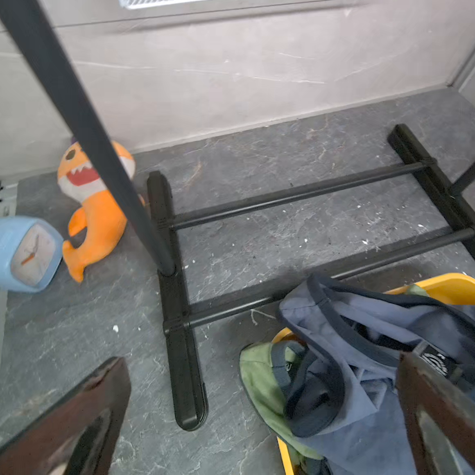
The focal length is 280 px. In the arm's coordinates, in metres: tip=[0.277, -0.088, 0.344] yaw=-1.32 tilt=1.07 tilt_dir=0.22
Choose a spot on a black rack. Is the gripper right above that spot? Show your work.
Black rack: pixel (6, 5)
Spot straight below the gripper: (245, 408)
Offset right in the image ≈ -0.132 m
Offset up in the image ≈ 0.149 m
Image right, in the arm's axes = (cos(yaw), sin(yaw)) = (cos(-1.32), sin(-1.32)) = (0.248, -0.969)
Image up, in the arm's axes = (-sin(yaw), cos(yaw)) = (0.969, 0.248)
Move = offset right × image right + offset up × image up = -0.132 × (0.248, -0.969) + 0.149 × (0.969, 0.248) = (0.112, 0.165) m
Goal = tip + move = (0.277, -0.088) + (0.112, 0.165) = (0.389, 0.077) m
Distance to move = √(0.112² + 0.165²) = 0.199 m
Lined up (within 0.02 m)? 0.199 ≥ 0.02, so no
